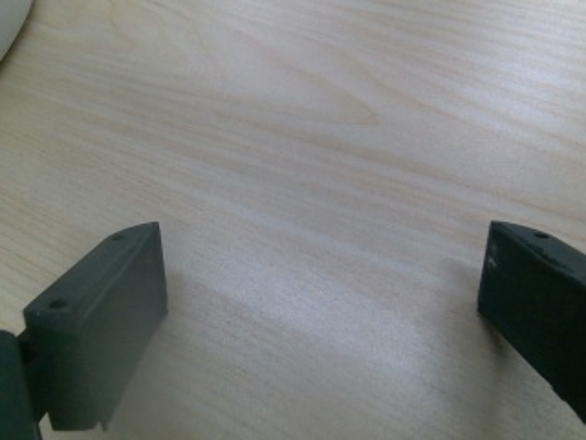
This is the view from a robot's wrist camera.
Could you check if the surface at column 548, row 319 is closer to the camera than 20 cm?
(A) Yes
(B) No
A
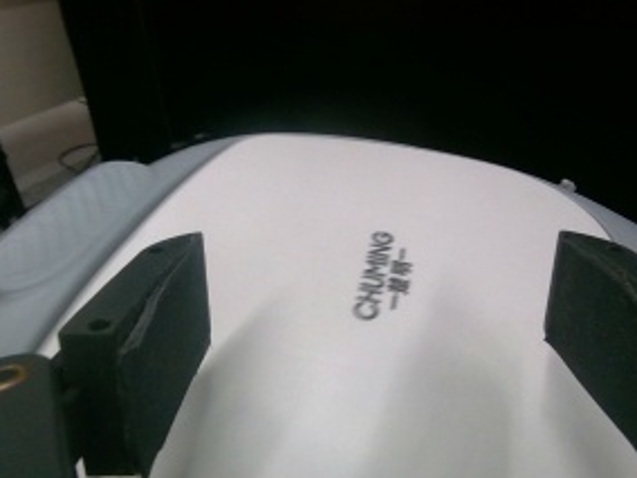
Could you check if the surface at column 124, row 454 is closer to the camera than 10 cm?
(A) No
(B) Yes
B
